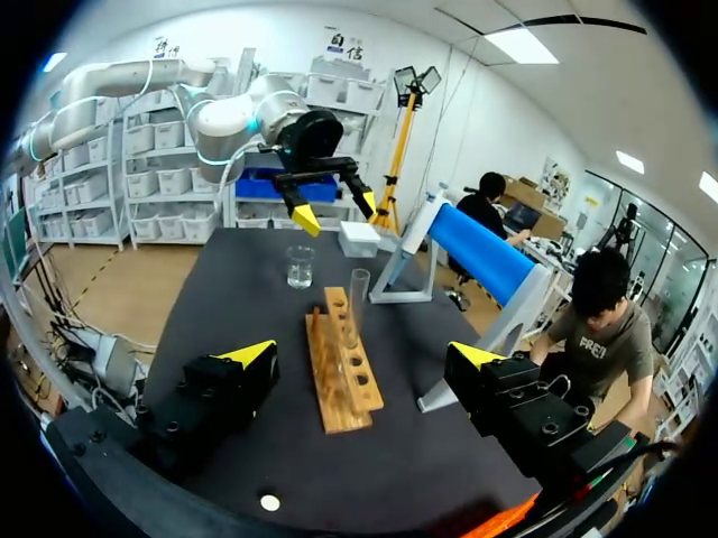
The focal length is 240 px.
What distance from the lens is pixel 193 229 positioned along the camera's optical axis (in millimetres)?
1672

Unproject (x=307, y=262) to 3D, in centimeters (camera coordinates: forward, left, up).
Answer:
(51.2, 12.3, -0.2)

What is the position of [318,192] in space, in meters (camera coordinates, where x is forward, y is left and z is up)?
(1.824, 0.367, 0.560)

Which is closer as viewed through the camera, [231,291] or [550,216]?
[231,291]

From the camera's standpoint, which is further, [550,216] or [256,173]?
[550,216]

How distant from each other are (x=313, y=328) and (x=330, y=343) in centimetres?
4.3

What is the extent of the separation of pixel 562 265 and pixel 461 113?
211.1 cm

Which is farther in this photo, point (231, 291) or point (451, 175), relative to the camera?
point (451, 175)

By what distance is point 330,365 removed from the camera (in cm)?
35.4

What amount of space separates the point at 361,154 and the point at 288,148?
206.3 cm

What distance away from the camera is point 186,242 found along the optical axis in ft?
5.741

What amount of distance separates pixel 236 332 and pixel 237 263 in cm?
24.4

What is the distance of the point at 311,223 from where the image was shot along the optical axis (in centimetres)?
27.6

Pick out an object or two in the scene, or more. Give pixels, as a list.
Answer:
- rack (342, 377)

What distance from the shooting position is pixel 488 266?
11.71 inches

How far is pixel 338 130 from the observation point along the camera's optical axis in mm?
290

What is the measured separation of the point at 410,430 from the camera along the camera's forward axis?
28.8 centimetres

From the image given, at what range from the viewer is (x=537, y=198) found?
2.909 meters
